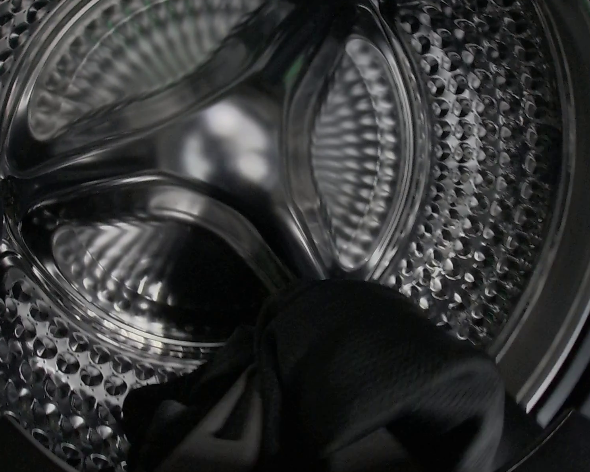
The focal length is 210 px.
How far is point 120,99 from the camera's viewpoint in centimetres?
11.8

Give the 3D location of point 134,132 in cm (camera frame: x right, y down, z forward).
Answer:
(-12.4, -8.4, 12.6)

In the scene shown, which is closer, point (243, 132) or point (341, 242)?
point (243, 132)

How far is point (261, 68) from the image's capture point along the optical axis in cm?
14.1

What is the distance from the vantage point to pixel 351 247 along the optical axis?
257 millimetres

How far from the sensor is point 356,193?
235 millimetres

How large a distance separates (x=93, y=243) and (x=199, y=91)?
0.162 m

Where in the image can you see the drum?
(475, 149)

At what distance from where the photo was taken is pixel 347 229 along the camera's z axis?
24.6 cm

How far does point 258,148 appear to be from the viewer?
0.164 meters

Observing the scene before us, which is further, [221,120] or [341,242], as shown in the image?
[341,242]

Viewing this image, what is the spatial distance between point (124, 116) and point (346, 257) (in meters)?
0.272

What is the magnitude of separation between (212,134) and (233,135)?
0.017 m

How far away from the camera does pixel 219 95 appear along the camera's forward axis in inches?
5.44

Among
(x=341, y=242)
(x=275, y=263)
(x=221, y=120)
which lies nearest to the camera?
(x=221, y=120)

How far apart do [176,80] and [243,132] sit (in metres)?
0.071

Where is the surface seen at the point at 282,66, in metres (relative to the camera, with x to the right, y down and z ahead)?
(-0.008, -0.137, 0.140)

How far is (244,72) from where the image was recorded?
139 millimetres
